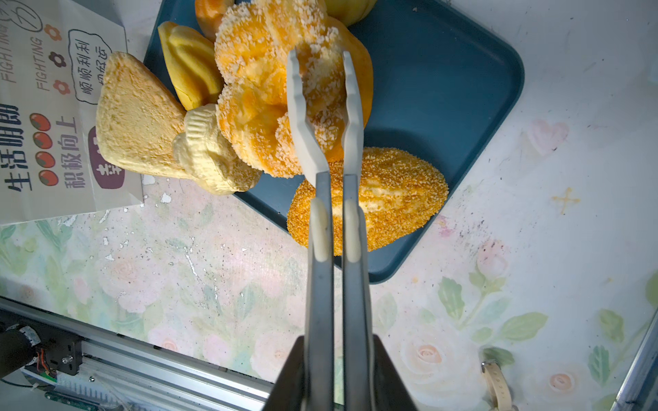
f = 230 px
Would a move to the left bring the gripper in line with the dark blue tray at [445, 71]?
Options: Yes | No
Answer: No
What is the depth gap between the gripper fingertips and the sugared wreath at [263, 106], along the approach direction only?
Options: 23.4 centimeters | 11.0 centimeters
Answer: 11.0 centimeters
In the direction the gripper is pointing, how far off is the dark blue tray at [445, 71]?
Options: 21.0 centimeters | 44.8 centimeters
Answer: 21.0 centimeters
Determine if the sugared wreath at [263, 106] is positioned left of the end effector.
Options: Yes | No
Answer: Yes
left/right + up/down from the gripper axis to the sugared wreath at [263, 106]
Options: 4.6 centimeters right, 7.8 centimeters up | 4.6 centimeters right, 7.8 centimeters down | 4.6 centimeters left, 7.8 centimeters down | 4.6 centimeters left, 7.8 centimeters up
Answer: 4.6 centimeters left, 7.8 centimeters up
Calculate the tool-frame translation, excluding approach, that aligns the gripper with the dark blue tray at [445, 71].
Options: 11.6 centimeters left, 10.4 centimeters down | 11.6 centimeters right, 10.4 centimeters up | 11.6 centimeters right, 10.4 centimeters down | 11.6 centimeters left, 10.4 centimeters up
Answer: 11.6 centimeters right, 10.4 centimeters up
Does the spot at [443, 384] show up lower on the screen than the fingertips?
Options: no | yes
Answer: yes
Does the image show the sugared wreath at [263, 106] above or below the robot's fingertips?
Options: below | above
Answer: above
